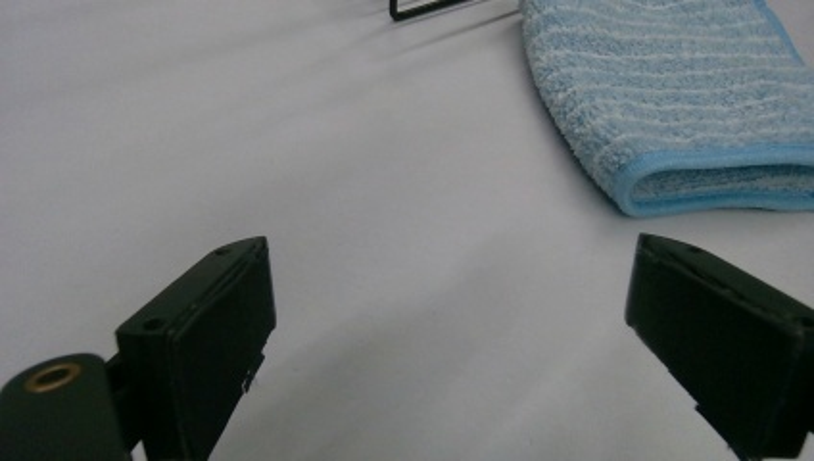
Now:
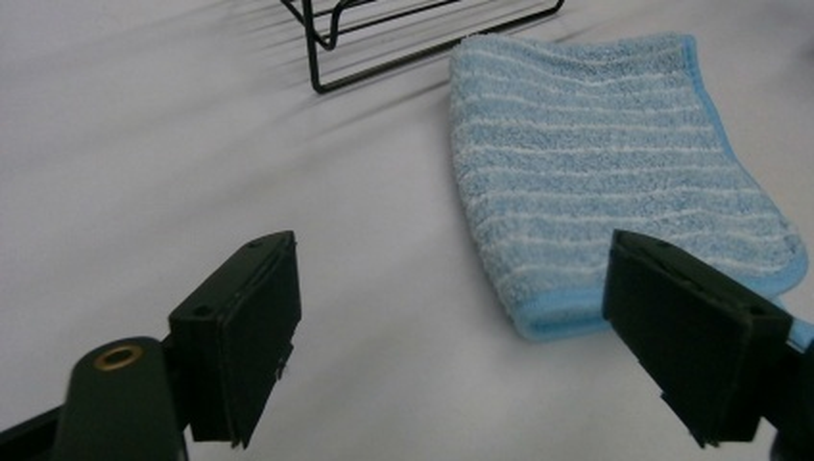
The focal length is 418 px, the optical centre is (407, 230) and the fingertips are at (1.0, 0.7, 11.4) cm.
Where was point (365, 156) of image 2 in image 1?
[447, 70]
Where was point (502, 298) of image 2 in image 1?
[598, 176]
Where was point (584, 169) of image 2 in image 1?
[660, 72]
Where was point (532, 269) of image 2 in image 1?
[631, 136]
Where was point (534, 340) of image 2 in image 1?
[641, 216]
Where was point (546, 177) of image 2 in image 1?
[625, 77]
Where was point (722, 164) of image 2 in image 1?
[794, 66]
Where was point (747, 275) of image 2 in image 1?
out of view
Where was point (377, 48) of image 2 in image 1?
out of view
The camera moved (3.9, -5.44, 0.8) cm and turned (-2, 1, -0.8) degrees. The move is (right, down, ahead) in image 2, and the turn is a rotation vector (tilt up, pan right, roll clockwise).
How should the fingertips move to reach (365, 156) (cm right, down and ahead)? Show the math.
Match in image 1: (447, 70)
Lens distortion: small
With the camera's turn undone = (447, 70) rotated by (2, -1, 0.8) degrees = (443, 54)
Parallax in y = 54 − 156 = -102 px
Pixels from centre = 54 − 230 = -176 px
Depth = (focal length × move down − pixels from centre × move ahead) / parallax = (418 × (-5.44) − (-176) × 0.8) / (-102) = (-2273.92 − (-140.8)) / (-102) = -2133.12 / (-102) = 20.9 cm
Right of the camera = (x − centre x) × depth / focal length = (365 − 407) × 20.9 / 418 = -2.1 cm
Down from the camera = (y − centre y) × depth / focal length = (156 − 230) × 20.9 / 418 = -3.7 cm
Offset = (right, down, depth) − fingertips = (-2.1, -3.7, 20.9) − (1.0, 0.7, 11.4) = (-3.1, -4.4, 9.5) cm
Between the fingers? no
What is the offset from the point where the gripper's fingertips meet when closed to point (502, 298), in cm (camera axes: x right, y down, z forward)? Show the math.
Match in image 1: (598, 176)
Lens distortion: small
With the camera's turn undone = (598, 176) rotated by (2, -1, 0.8) degrees = (591, 164)
Parallax in y = 164 − 298 = -134 px
Pixels from centre = 164 − 230 = -66 px
Depth = (focal length × move down − pixels from centre × move ahead) / parallax = (418 × (-5.44) − (-66) × 0.8) / (-134) = (-2273.92 − (-52.8)) / (-134) = -2221.12 / (-134) = 16.6 cm
Right of the camera = (x − centre x) × depth / focal length = (502 − 407) × 16.6 / 418 = 3.8 cm
Down from the camera = (y − centre y) × depth / focal length = (298 − 230) × 16.6 / 418 = 2.7 cm
Offset = (right, down, depth) − fingertips = (3.8, 2.7, 16.6) − (1.0, 0.7, 11.4) = (2.8, 2.0, 5.2) cm
Between the fingers? no
